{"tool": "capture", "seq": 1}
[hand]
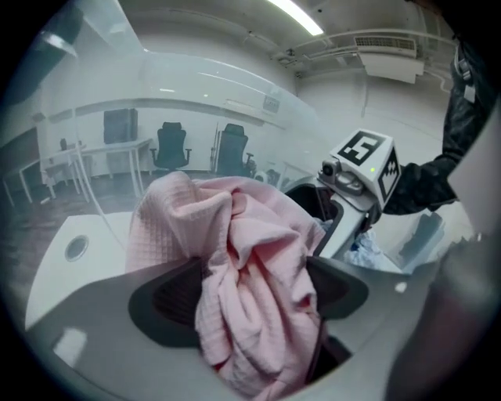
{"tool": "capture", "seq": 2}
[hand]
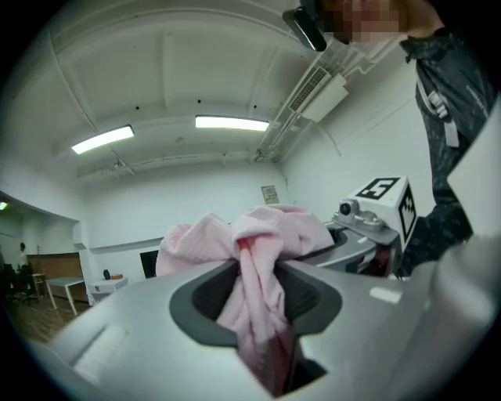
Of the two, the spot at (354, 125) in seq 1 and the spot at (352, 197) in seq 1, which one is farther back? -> spot at (354, 125) in seq 1
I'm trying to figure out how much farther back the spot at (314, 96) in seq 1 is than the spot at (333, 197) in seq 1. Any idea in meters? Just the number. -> 1.84
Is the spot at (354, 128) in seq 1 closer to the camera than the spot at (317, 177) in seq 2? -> Yes.
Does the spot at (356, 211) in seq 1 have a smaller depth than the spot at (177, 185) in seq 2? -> Yes.
